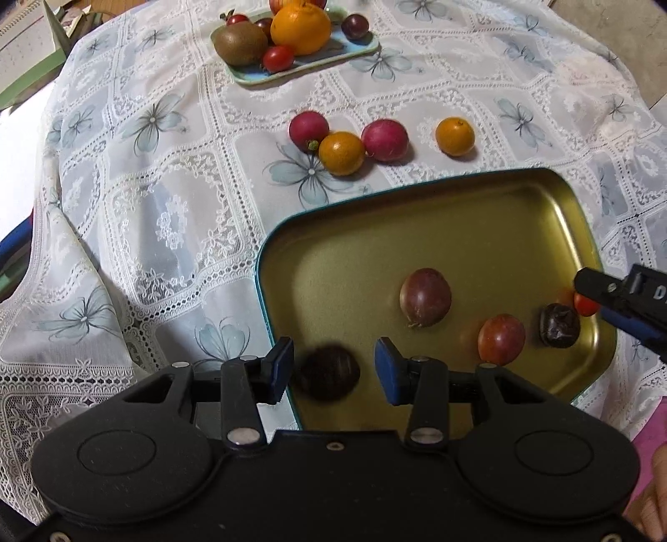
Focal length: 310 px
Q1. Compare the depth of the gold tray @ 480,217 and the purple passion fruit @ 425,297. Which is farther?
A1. gold tray

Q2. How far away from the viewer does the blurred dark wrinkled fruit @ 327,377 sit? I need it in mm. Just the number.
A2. 206

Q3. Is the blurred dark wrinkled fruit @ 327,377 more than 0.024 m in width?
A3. Yep

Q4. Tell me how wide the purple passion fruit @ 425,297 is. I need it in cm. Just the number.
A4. 3.8

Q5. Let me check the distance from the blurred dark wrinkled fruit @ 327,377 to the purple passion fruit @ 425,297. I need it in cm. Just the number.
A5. 8.7

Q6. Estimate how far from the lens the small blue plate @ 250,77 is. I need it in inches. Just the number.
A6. 11.3

